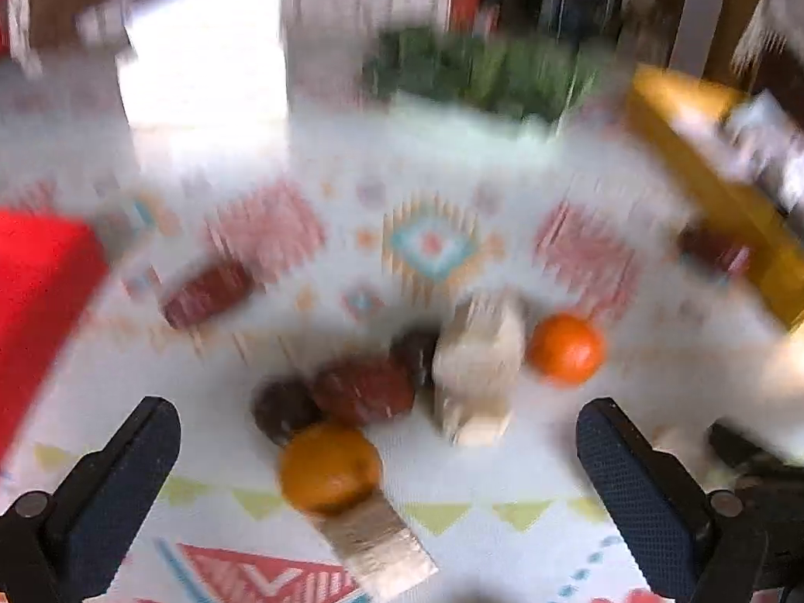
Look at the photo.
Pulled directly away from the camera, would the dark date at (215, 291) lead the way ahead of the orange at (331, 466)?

yes

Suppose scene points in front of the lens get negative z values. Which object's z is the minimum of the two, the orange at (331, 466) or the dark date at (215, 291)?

the dark date

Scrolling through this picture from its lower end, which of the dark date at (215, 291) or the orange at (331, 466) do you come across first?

the orange

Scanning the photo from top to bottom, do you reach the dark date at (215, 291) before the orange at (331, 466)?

yes

